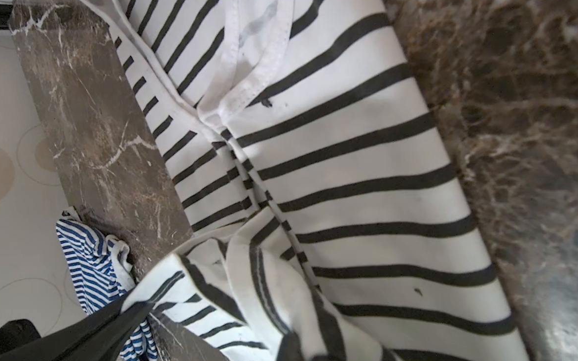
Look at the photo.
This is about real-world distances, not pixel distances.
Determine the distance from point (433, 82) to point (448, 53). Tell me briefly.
Around 1.0 cm, point to point.
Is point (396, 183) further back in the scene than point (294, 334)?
Yes
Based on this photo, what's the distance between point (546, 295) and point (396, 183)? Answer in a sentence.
The distance is about 6.0 cm.
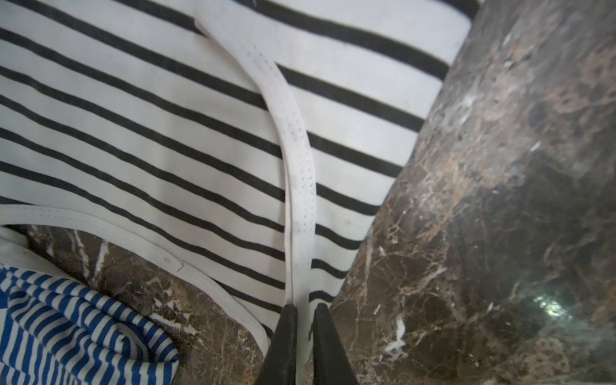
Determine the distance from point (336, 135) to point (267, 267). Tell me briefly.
Around 7.8 cm, point to point.
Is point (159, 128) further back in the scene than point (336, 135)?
Yes
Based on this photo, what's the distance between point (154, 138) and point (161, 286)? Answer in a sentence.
The distance is about 9.7 cm.
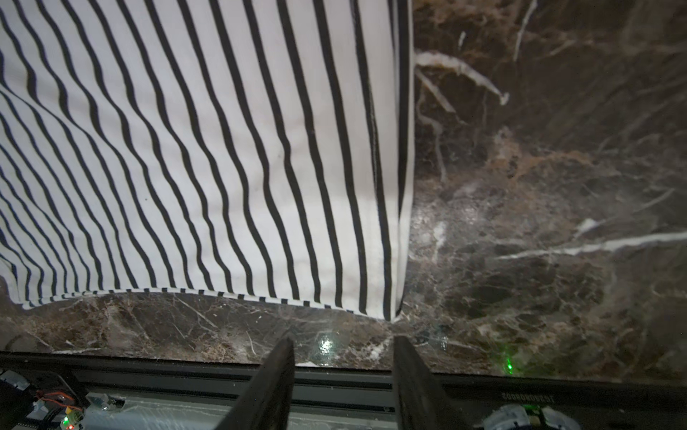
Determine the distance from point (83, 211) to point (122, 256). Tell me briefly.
Around 4.5 cm, point to point.
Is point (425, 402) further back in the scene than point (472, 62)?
No
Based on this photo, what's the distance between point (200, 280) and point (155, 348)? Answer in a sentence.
The distance is about 12.6 cm.
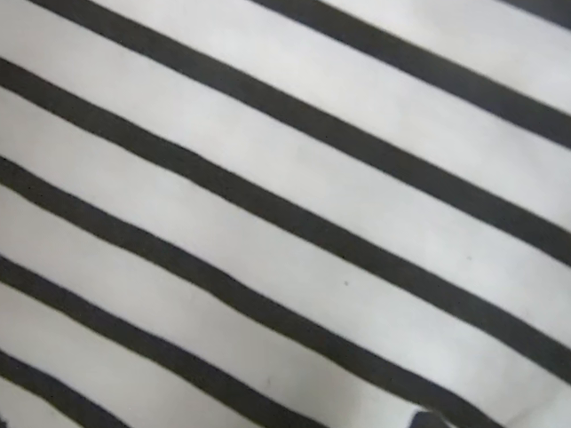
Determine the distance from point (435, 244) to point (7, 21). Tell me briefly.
Around 9.9 cm, point to point.
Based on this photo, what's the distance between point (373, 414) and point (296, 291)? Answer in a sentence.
The distance is about 2.8 cm.
